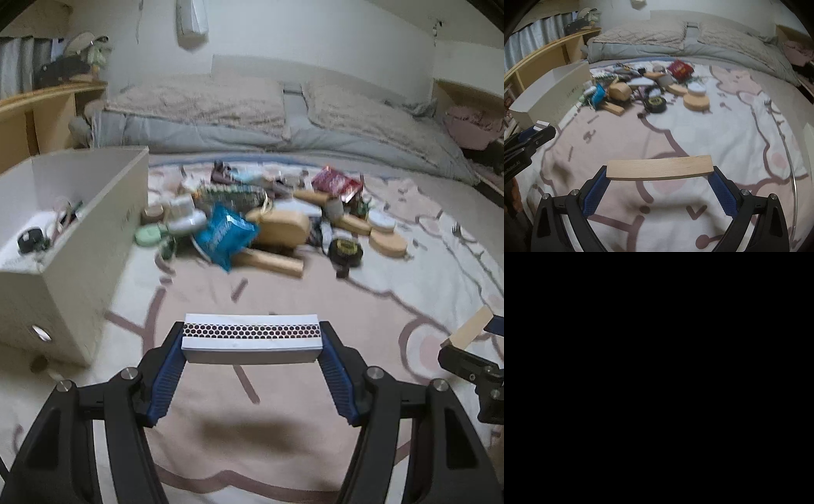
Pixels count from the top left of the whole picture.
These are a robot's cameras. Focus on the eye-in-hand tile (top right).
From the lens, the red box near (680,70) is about 33.5 cm away.
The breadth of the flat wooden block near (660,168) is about 1.9 cm.
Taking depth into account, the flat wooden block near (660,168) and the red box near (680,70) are 33.5 cm apart.
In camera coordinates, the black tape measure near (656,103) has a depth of 26.1 cm.
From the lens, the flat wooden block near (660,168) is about 9.8 cm away.
